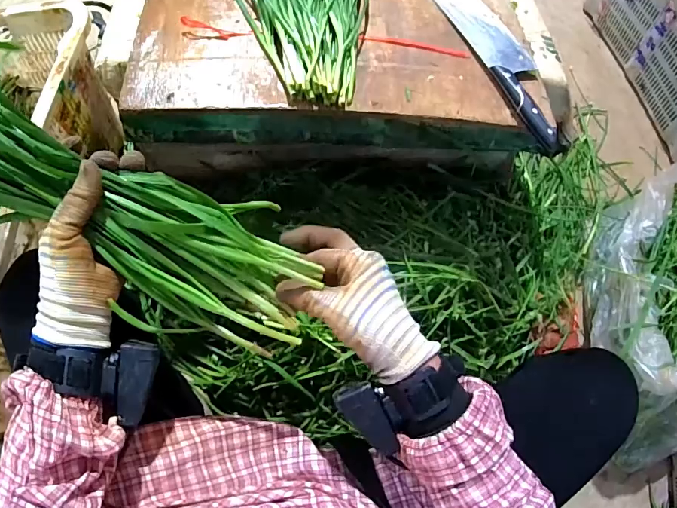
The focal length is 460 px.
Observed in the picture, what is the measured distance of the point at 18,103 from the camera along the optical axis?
0.67 m

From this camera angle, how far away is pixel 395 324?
0.35 metres

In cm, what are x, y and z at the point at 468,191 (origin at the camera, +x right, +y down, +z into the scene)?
(21.7, -10.2, 73.9)

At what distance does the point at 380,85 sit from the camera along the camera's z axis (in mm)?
502

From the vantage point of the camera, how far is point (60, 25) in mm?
561

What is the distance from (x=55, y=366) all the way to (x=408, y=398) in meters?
0.27

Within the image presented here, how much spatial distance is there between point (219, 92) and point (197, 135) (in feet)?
0.64

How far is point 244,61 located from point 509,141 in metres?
0.42

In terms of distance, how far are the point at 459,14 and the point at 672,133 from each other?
907mm

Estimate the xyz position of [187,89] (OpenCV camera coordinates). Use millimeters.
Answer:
(-162, -184, 470)

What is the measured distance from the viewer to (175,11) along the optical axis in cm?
50.7

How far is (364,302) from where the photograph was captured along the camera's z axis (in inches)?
13.93

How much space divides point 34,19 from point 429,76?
0.62m

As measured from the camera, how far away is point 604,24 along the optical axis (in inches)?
44.90

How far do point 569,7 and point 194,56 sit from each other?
131.3cm

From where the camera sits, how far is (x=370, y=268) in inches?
14.45

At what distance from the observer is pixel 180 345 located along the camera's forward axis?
0.69 m

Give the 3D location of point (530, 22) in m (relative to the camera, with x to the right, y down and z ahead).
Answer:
(0.312, -0.350, 0.612)
